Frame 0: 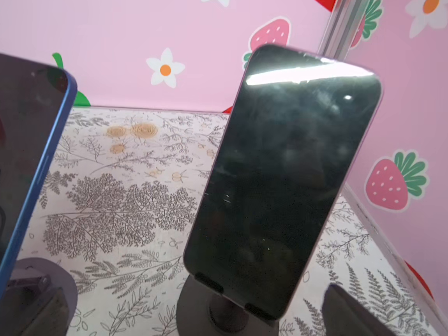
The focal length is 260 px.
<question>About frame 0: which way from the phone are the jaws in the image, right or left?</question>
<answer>left</answer>
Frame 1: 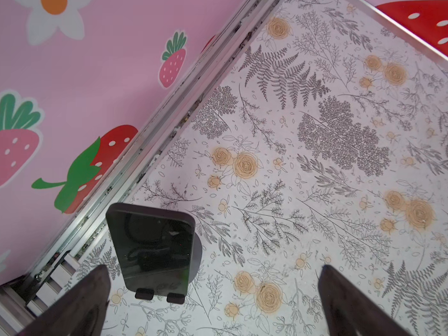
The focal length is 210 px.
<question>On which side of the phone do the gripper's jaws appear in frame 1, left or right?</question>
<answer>right</answer>
